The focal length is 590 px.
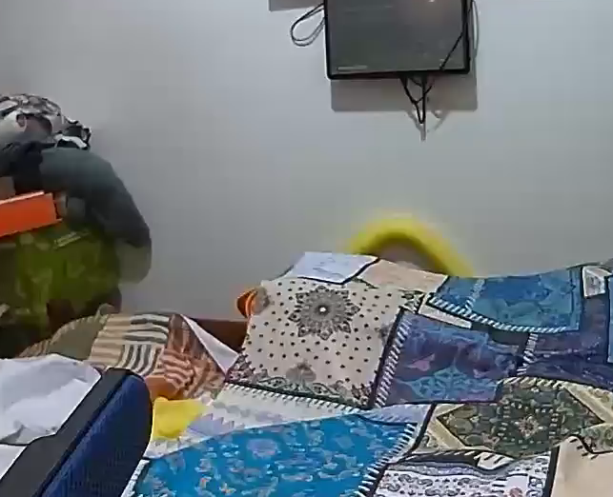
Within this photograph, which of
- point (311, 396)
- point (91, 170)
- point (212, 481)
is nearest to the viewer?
point (212, 481)

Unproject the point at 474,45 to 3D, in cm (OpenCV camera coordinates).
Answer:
(45.0, -55.7, 149.8)

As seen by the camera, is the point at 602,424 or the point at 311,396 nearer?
the point at 602,424

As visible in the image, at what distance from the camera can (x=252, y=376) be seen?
2.836 ft

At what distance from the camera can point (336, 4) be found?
1.520 meters

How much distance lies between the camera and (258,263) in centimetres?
190.4

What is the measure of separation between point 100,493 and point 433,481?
0.478m

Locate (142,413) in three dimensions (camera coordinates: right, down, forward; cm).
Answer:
(-3.3, 3.3, 11.2)

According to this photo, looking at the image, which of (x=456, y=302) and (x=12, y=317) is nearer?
(x=456, y=302)

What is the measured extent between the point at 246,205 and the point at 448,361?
112.9cm

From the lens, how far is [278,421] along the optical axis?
784mm

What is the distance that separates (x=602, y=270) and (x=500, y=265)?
0.727 metres

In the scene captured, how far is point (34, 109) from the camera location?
1767 millimetres

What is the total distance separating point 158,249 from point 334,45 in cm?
93.4

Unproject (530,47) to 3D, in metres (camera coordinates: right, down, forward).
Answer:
(0.598, -0.547, 1.449)

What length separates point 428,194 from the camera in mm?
1665

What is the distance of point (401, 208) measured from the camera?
5.579 ft

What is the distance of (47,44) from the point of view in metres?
1.957

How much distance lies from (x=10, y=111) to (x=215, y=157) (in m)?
0.729

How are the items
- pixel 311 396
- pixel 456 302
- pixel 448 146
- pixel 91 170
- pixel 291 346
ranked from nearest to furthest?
pixel 311 396
pixel 291 346
pixel 456 302
pixel 448 146
pixel 91 170

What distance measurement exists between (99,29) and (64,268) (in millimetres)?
820

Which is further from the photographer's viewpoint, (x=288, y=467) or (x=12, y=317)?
(x=12, y=317)

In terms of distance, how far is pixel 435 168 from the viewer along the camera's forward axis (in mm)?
1635
